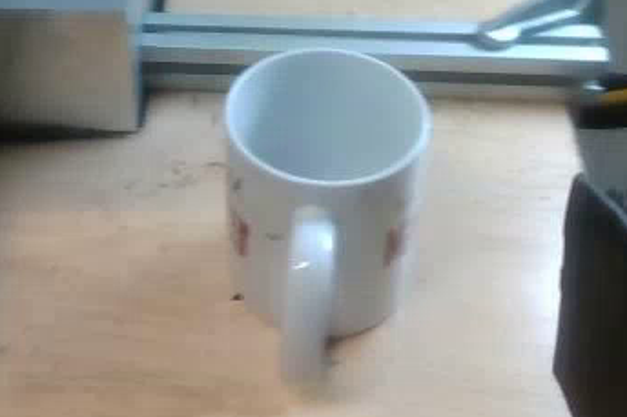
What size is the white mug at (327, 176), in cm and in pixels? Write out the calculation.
Actual size ≈ 12.1 cm
Endpoints: (327, 50), (327, 339)
Apparent size = 339 - 50 = 289 px
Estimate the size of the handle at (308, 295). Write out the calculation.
Actual size ≈ 6.8 cm
Endpoints: (299, 380), (318, 208)
Apparent size = √((318 - 299)² + (380 - 208)²) = 173 px
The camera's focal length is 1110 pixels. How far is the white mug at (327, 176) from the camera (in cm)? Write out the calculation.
Distance = focal length × actual size / apparent size = 1110 × 12.1 / 289 = 46.5 cm
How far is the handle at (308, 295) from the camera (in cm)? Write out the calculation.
Distance = focal length × actual size / apparent size = 1110 × 6.8 / 173 = 43.6 cm
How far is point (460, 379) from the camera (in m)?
0.452
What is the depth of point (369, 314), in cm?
46.5
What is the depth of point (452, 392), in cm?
44.8
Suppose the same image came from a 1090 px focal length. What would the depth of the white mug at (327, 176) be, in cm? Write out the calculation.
Distance = focal length × actual size / apparent size = 1090 × 12.1 / 289 = 45.6 cm
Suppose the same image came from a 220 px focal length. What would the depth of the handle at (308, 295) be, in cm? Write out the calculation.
Distance = focal length × actual size / apparent size = 220 × 6.8 / 173 = 8.6 cm
